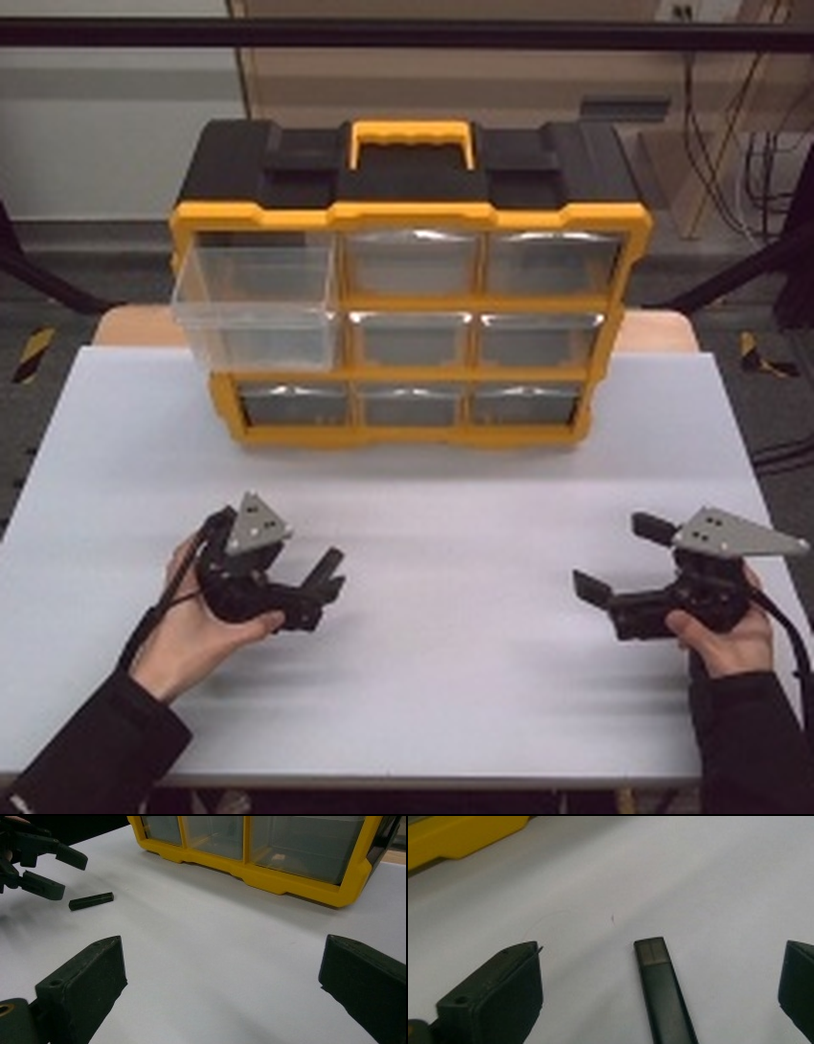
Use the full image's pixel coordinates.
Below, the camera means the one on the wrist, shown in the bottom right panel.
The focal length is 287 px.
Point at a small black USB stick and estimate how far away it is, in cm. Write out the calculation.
Pixel: (666, 1001)
Opposite edges: (645, 1006), (681, 996)
Size in pixels = sqrt((681 - 645)**2 + (1006 - 996)**2) = 37 px
Physical size ~ 1.7 cm
Distance = focal length * physical size / size in pixels = 287 * 1.7 / 37 = 13.2 cm
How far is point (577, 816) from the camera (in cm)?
21.2
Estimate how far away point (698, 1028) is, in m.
0.13
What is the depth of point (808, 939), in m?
0.16
